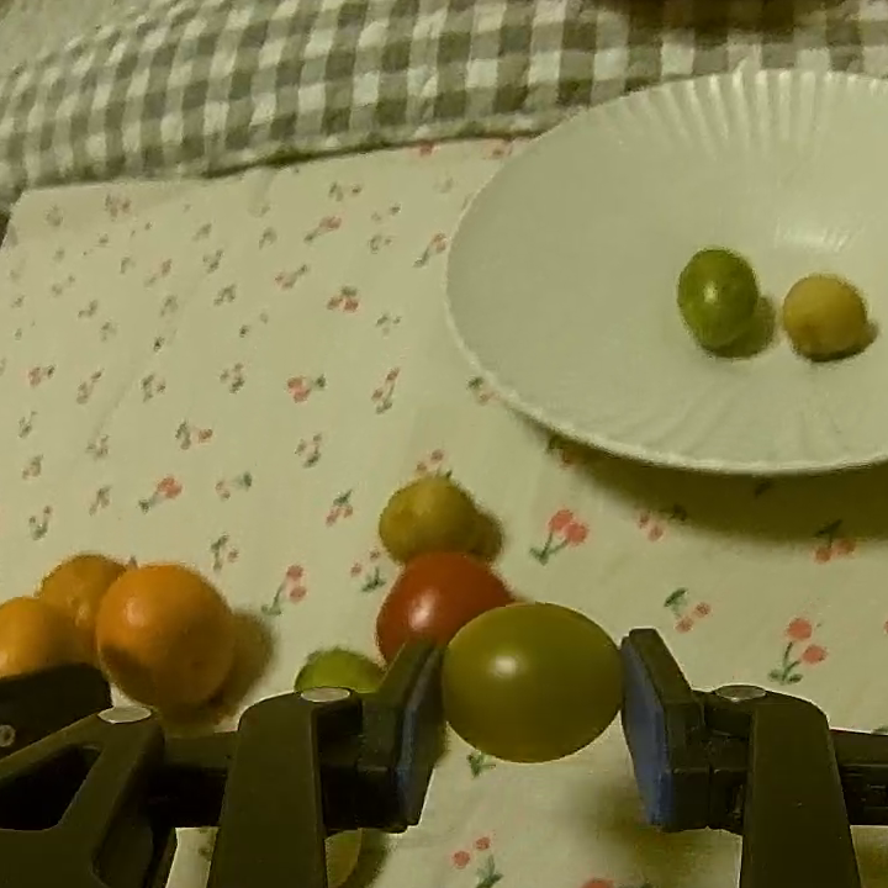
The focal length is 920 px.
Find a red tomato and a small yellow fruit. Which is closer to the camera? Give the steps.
Red tomato: at (435, 596), depth ≈ 22.6 cm
Small yellow fruit: at (826, 318), depth ≈ 27.4 cm
Depths: 22.6 < 27.4
Closer to the camera: red tomato
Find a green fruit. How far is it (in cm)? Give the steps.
Position in the image: (717, 285)
Edges: (703, 249), (735, 345)
Span in the image = √((735 - 703)² + (345 - 249)²) = 101 px
True span ≈ 3.3 cm
Depth = focal length × true span / span in the image = 920 × 3.3 / 101 = 30.1 cm
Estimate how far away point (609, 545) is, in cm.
25.9
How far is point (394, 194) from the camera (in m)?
0.420
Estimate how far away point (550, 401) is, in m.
0.252
